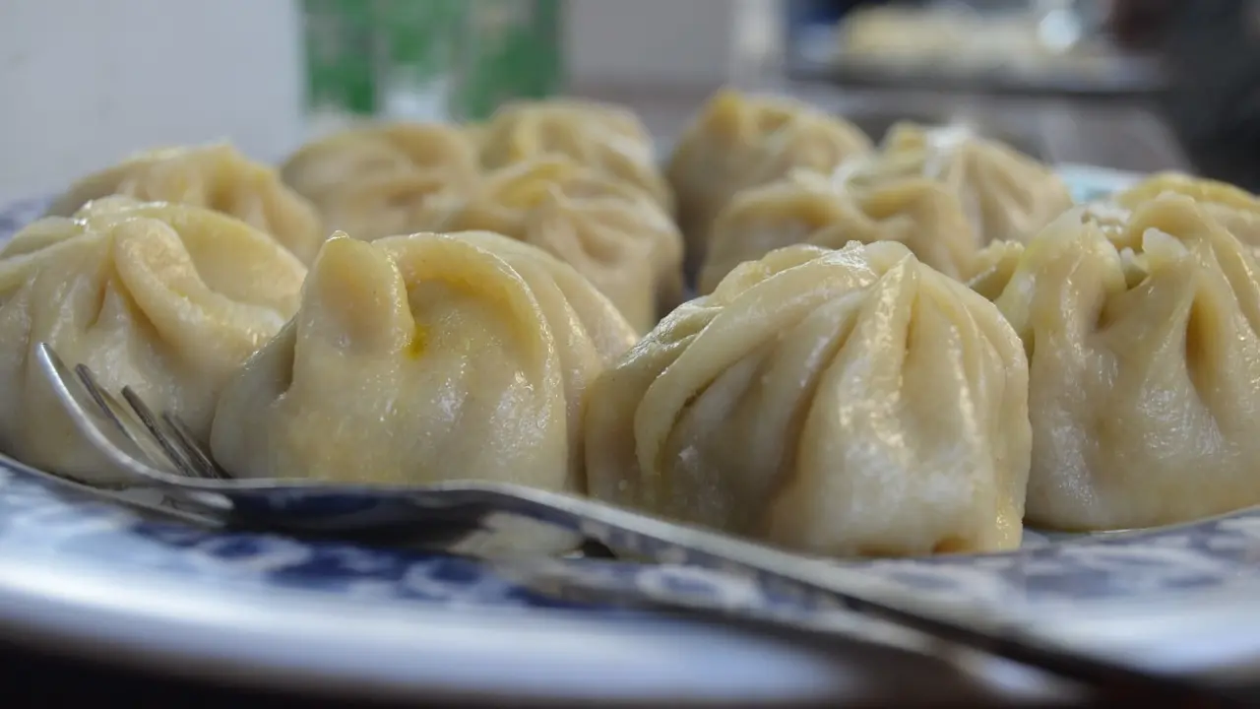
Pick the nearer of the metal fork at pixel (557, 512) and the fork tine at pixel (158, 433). The metal fork
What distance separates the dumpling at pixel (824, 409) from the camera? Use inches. 9.9 inches
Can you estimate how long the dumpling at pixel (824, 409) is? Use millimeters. 62 millimeters
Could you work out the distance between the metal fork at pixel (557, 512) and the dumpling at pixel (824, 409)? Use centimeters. 4.8 centimeters
